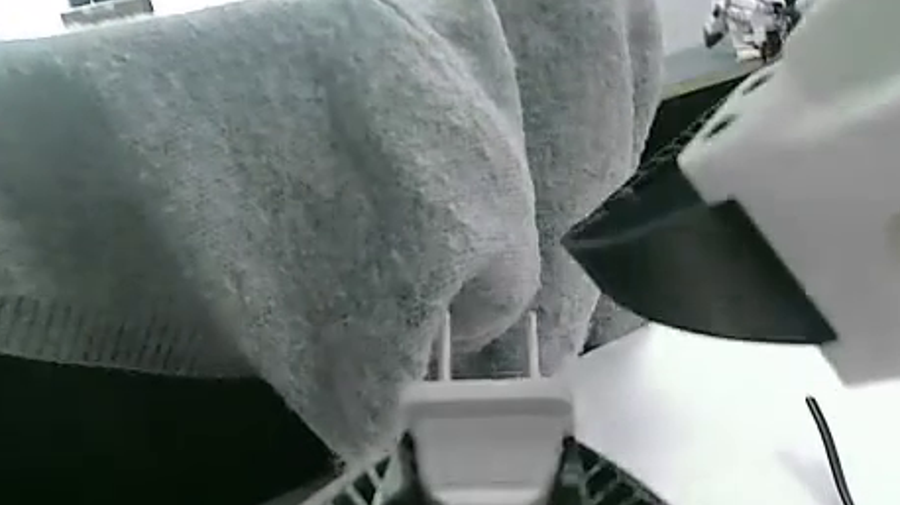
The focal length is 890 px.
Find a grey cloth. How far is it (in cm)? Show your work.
Pixel: (258, 187)
Endpoints: (223, 7), (310, 425)
Size in pixels = sqrt((310 - 223)^2 + (425 - 7)^2) = 427 px
Real size: about 16.4 cm
Distance = focal length * real size / size in pixels = 890 * 16.4 / 427 = 34.2 cm
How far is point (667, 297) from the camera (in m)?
0.141
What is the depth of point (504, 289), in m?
0.350
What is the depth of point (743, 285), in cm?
13.0
